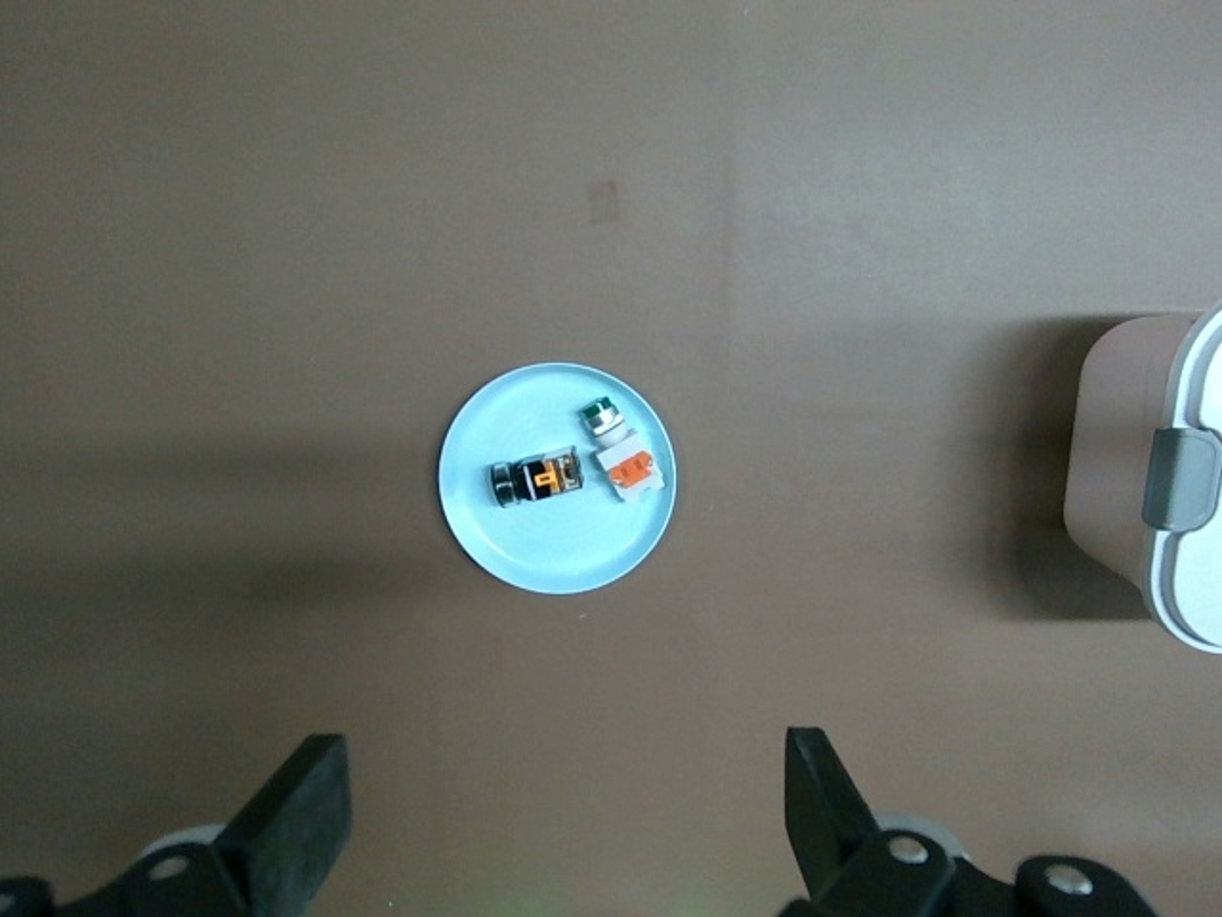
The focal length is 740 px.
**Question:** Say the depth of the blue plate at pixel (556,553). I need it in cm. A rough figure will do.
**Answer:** Depth: 60 cm.

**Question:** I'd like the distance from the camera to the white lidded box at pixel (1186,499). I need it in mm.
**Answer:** About 451 mm.

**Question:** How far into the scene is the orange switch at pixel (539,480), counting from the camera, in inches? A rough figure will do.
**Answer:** Close to 22 in.

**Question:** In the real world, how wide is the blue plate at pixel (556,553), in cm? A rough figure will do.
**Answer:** I'd put it at 19 cm.

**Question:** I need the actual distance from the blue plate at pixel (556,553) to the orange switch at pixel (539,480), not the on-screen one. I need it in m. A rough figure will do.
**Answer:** Estimated: 0.07 m.

